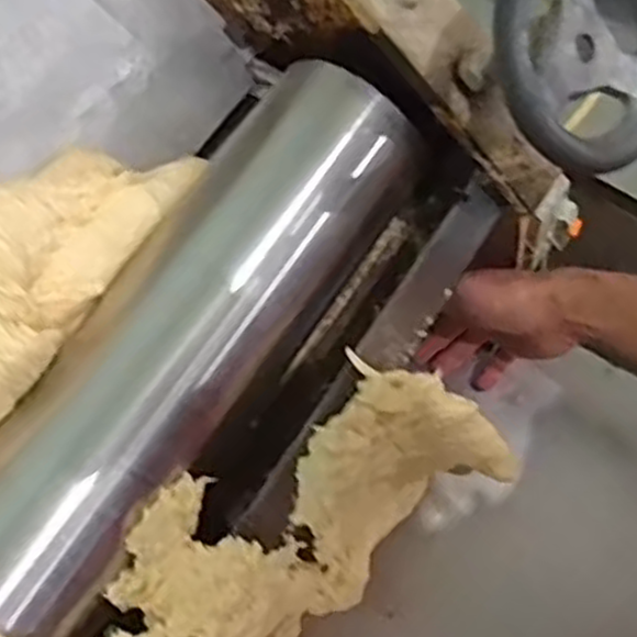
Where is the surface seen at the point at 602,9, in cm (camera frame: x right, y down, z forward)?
(14.5, -15.9, 39.5)

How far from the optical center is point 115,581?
0.443 meters

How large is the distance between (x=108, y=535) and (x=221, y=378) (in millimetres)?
95

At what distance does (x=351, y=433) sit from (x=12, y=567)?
0.574 feet

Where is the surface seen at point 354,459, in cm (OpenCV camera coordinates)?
(2.1, 7.6, 45.8)

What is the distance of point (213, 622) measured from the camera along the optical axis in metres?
0.438

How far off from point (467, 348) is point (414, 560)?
8.86 inches

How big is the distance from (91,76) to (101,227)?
0.117m

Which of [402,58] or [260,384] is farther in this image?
[260,384]

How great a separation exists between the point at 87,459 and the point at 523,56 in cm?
29.1

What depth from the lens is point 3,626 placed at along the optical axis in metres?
0.416

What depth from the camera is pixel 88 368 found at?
459 mm

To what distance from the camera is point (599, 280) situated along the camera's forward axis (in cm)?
55.5

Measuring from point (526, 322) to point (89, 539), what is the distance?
33.7cm

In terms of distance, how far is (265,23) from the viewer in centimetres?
54.8

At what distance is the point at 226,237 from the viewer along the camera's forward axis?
18.42 inches

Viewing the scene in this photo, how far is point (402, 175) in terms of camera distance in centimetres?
49.4

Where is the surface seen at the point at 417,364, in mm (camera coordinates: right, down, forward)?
(91, 39, 736)

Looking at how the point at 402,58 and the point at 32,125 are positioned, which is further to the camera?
the point at 32,125

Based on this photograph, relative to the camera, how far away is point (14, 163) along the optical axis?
1.714ft
